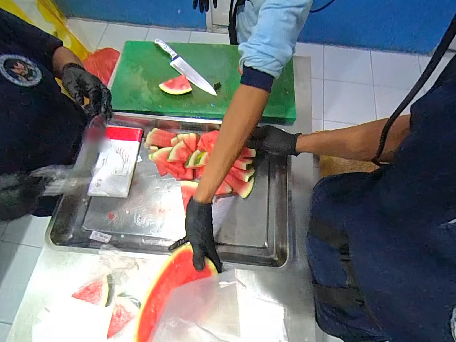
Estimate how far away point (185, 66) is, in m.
0.725
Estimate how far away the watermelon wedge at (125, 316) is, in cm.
49.8
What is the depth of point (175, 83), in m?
0.700
